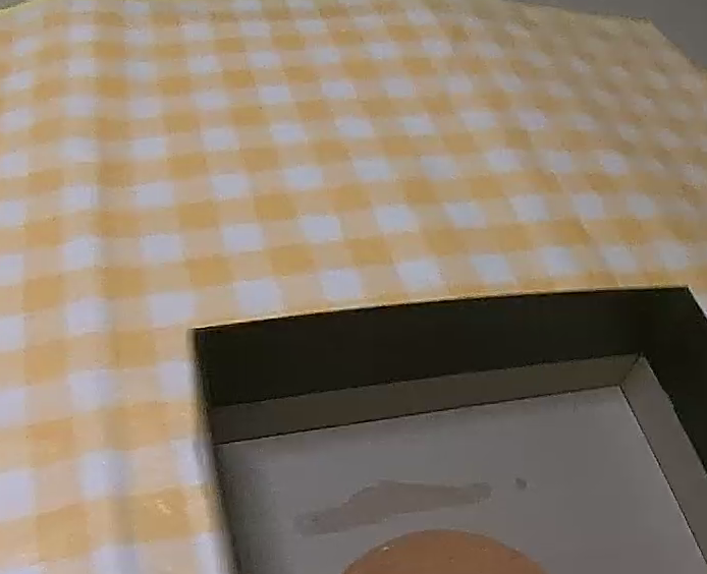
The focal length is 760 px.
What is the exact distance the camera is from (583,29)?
572 millimetres

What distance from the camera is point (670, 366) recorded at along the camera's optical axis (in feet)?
0.924

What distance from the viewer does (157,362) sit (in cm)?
30.0

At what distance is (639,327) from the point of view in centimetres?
28.8

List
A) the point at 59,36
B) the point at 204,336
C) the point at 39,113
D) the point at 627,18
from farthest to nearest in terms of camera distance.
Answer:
the point at 627,18
the point at 59,36
the point at 39,113
the point at 204,336

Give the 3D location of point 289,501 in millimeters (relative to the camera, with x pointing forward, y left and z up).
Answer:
(257, 23, -74)

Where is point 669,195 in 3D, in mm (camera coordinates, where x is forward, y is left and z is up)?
(430, -188, 60)

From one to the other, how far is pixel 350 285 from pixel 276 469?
0.102 m

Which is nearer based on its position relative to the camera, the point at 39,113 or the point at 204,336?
the point at 204,336

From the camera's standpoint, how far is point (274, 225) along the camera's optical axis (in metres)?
0.359

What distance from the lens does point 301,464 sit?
0.878 feet

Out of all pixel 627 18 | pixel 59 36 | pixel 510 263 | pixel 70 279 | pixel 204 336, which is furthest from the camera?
pixel 627 18

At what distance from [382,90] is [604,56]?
205mm

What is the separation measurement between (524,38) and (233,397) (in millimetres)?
382

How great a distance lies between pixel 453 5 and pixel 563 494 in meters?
0.381

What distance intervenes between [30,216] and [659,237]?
0.329m

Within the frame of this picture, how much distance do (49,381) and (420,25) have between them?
34.3 cm

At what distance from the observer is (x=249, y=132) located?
1.326 feet

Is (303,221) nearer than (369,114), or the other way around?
(303,221)

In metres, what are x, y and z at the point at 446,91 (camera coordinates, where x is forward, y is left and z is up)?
(0.454, -0.054, 0.121)

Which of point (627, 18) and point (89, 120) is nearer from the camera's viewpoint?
point (89, 120)

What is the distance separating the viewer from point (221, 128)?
40.5 cm

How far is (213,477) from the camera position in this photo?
245 millimetres
